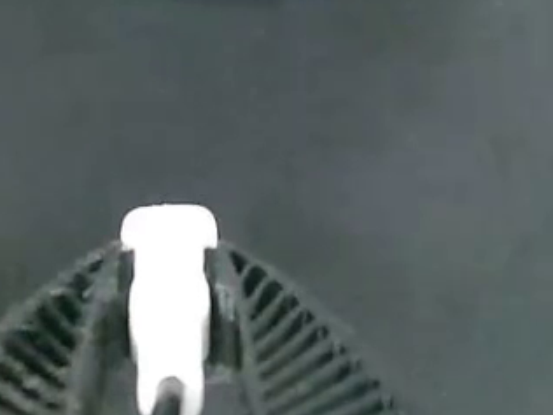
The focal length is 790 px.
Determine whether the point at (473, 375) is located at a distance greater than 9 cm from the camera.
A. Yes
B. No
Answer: A
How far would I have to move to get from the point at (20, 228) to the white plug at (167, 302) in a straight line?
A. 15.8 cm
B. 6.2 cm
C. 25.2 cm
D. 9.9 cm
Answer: B
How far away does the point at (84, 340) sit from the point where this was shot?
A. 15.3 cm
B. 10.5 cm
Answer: B
